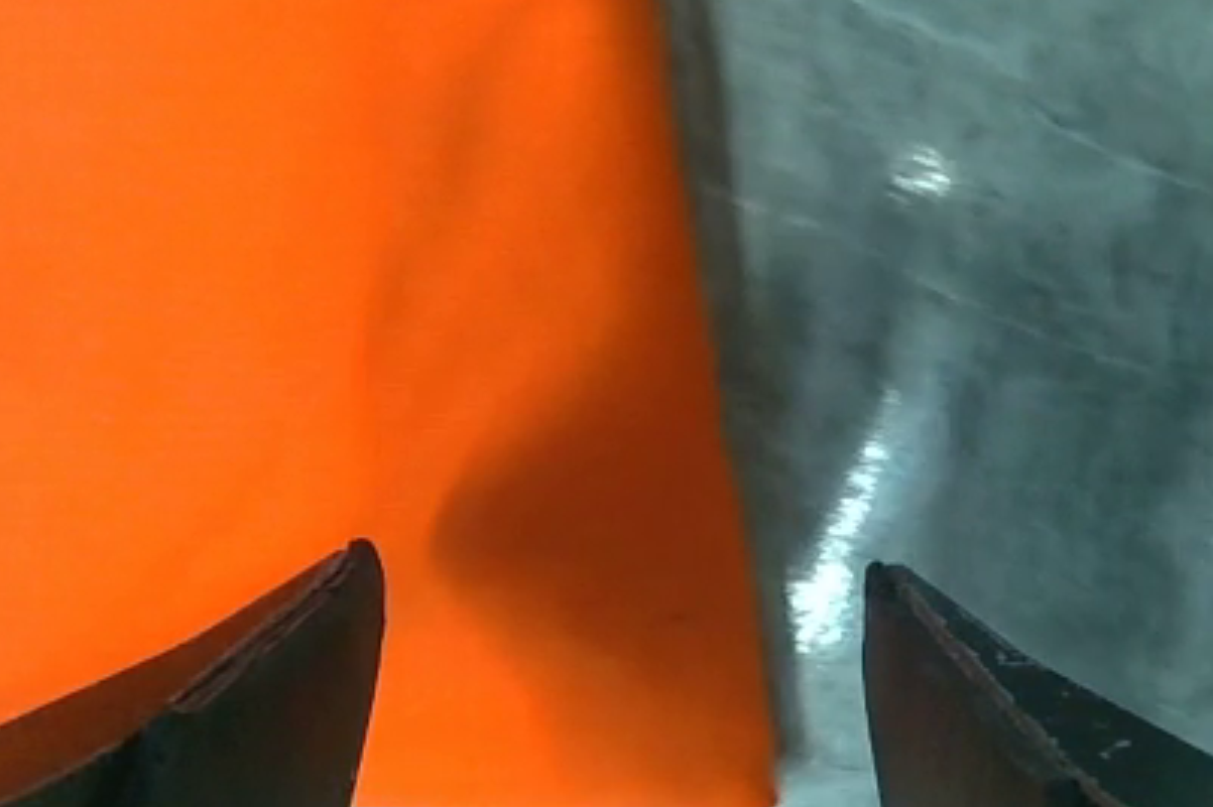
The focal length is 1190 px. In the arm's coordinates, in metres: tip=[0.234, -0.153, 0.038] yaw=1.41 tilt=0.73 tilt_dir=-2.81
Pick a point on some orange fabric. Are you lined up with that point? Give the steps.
Orange fabric: at (192, 188)
Going straight down, the gripper lands at: (680, 541)
Gap right in the picture ≈ -0.077 m
Gap up in the picture ≈ 0.047 m
Picture right, in the arm's axes = (cos(yaw), sin(yaw)) = (cos(1.41), sin(1.41)) = (0.160, 0.987)
Picture up, in the arm's axes = (-sin(yaw), cos(yaw)) = (-0.987, 0.160)
Move = gap right × picture right + gap up × picture up = -0.077 × (0.160, 0.987) + 0.047 × (-0.987, 0.160) = (-0.059, -0.068) m
New position = tip + move = (0.234, -0.153) + (-0.059, -0.068) = (0.175, -0.221) m
Length of the move = √((-0.059)² + (-0.068)²) = 0.090 m
Lined up (within 0.02 m)? 0.090 ≥ 0.02, so no
